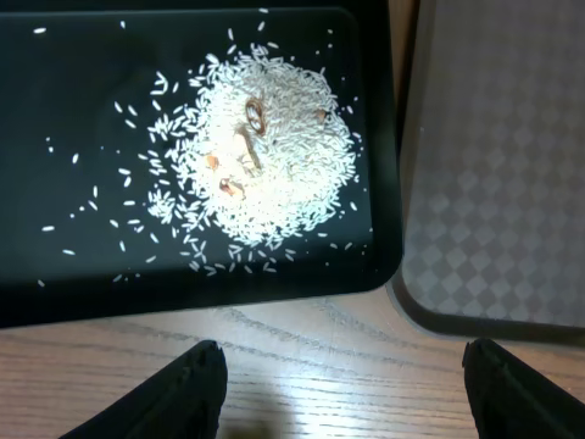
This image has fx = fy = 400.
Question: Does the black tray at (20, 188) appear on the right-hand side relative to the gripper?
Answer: no

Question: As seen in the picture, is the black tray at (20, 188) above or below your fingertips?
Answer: above

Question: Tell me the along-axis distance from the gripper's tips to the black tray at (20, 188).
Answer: 15.3 cm

